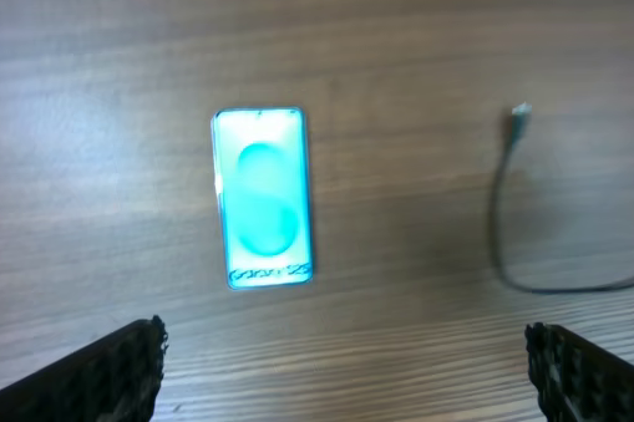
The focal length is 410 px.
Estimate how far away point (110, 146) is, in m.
0.312
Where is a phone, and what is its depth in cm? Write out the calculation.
Position in the image: (259, 140)
Edges: (257, 109), (270, 285)
Size in the image = sqrt((270 - 257)^2 + (285 - 109)^2) = 176 px
True size ≈ 14.5 cm
Distance = focal length * true size / size in the image = 410 * 14.5 / 176 = 33.8 cm
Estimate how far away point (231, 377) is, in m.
0.350
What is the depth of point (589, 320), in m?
0.403
